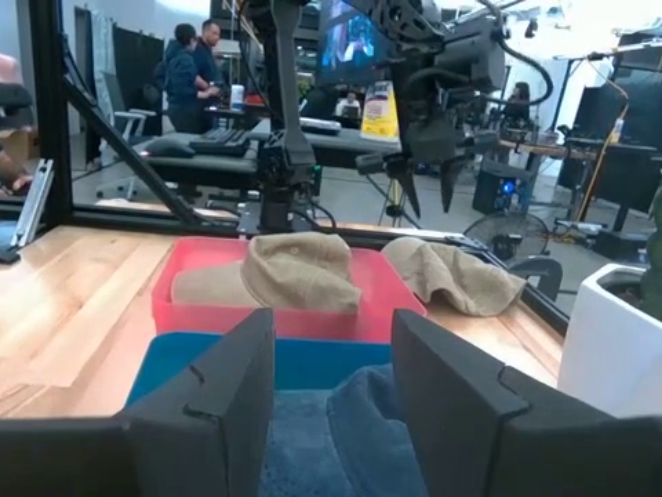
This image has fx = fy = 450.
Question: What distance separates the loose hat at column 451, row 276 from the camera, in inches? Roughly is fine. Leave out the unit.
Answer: 24

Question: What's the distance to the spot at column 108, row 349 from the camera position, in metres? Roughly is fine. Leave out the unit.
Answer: 0.41

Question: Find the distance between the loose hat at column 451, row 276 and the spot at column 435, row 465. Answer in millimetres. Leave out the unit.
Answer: 545

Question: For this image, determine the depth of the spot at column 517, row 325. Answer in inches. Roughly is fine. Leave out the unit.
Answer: 23

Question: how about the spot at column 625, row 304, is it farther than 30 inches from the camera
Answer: No

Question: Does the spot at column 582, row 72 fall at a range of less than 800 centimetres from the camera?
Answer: Yes

